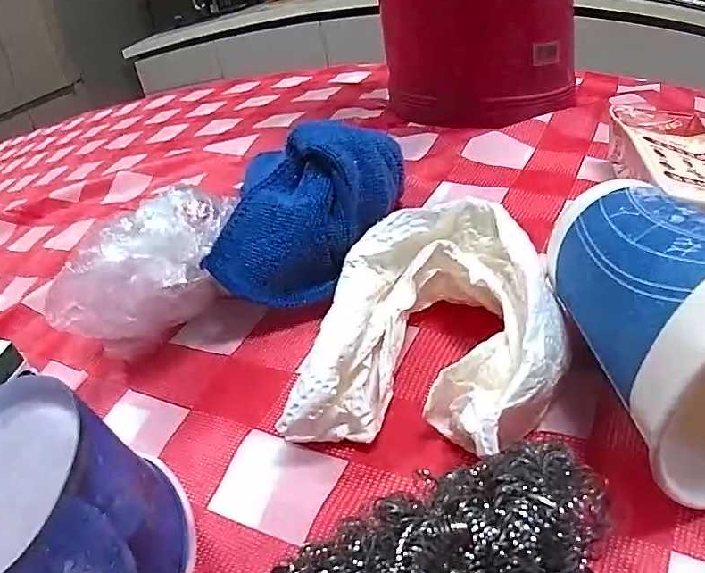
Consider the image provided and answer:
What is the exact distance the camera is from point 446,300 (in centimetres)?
19.0

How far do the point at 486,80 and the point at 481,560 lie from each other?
29.4cm

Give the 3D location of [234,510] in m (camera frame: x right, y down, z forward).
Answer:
(-0.035, 0.062, 0.145)

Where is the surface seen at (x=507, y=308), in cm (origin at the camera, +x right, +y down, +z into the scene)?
(4.4, 0.5, 15.1)

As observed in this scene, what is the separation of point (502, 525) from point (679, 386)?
4.5cm

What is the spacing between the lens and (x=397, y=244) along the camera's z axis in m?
0.17

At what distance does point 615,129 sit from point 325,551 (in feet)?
0.81

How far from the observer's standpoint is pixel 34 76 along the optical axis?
1933mm

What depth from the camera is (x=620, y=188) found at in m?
0.15

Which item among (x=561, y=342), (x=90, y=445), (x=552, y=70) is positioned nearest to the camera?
(x=90, y=445)

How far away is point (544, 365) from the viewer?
0.13 m

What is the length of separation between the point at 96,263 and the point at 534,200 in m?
0.19

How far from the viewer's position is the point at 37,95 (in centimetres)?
200.0

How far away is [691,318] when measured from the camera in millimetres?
94

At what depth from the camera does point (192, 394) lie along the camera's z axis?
0.612 feet

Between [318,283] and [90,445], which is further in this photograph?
[318,283]

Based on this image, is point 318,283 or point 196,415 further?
point 318,283

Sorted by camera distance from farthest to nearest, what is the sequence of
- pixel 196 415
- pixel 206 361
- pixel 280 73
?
pixel 280 73 → pixel 206 361 → pixel 196 415

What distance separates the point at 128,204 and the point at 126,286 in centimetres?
17.8

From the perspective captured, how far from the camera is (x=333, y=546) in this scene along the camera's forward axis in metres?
0.10

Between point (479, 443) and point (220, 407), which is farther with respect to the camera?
point (220, 407)

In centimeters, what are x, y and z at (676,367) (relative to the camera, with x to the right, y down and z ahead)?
(6.3, 1.3, 9.3)

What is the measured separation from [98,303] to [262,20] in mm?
1801
